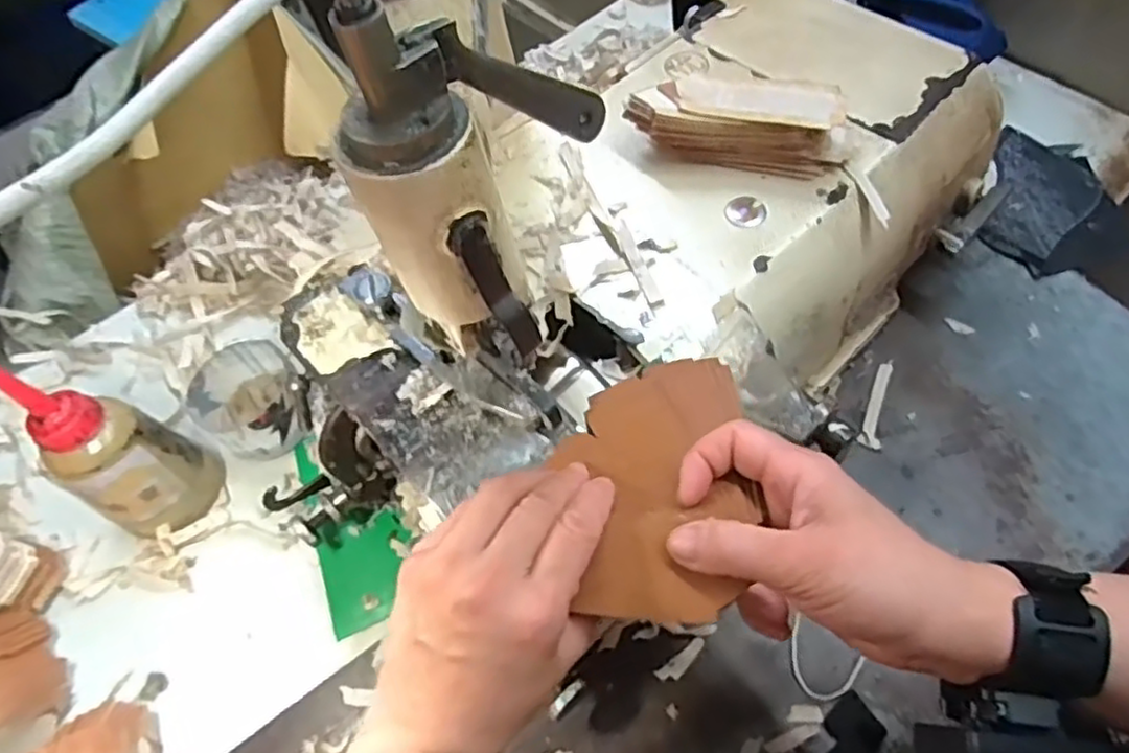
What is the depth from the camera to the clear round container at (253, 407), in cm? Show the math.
Edges: (184, 399), (305, 399)
Actual size parallel to the image plane ≈ 8.5 cm
Apparent size = 305 - 184 = 121 px
Focal length ≈ 730 px
Depth = focal length * actual size / apparent size = 730 * 8.5 / 121 = 51.3 cm
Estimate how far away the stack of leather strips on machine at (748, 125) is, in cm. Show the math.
Edges: (625, 103), (845, 138)
Actual size parallel to the image plane ≈ 13.8 cm
Apparent size = sqrt((845 - 625)^2 + (138 - 103)^2) = 223 px
Depth = focal length * actual size / apparent size = 730 * 13.8 / 223 = 45.2 cm
